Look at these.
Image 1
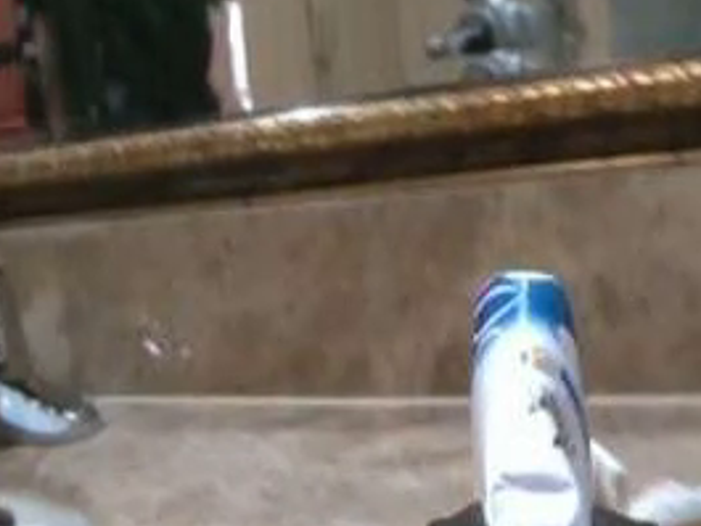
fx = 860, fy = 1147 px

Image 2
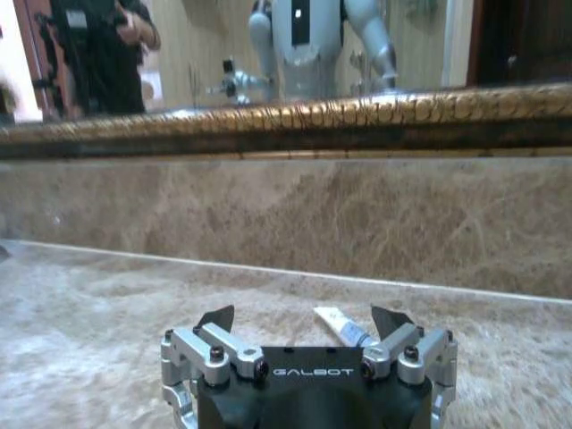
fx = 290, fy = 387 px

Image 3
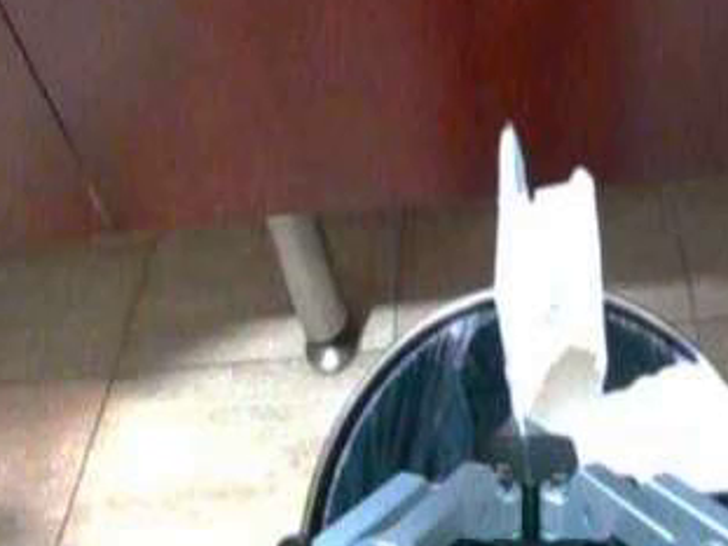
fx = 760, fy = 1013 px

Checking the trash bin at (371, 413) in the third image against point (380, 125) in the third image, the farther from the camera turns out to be point (380, 125) in the third image.
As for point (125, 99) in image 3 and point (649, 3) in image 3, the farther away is point (125, 99) in image 3.
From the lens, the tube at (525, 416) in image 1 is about 21.8 cm away.
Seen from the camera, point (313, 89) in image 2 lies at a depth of 115.9 cm.
